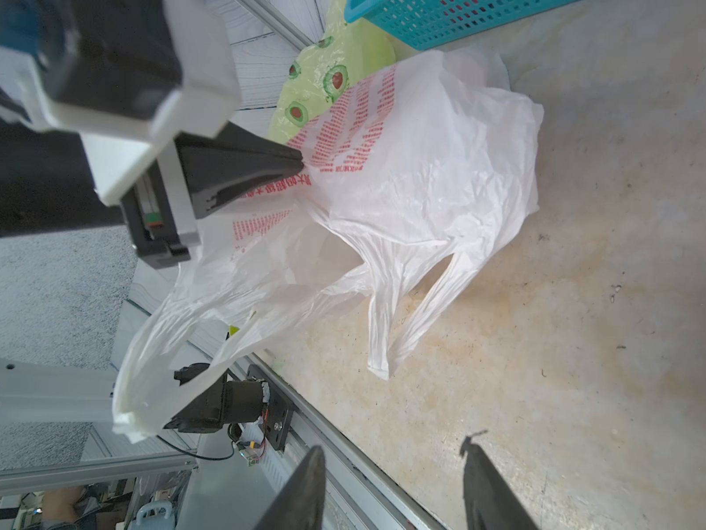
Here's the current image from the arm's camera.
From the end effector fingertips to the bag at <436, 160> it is 12.5cm.
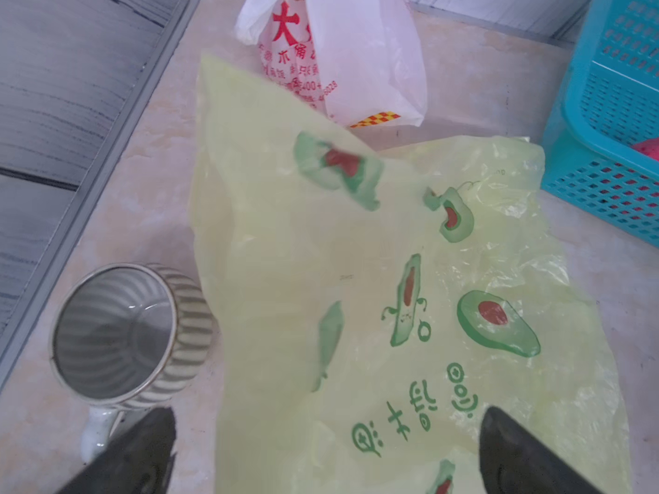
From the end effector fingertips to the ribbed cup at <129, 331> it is 22.5cm.
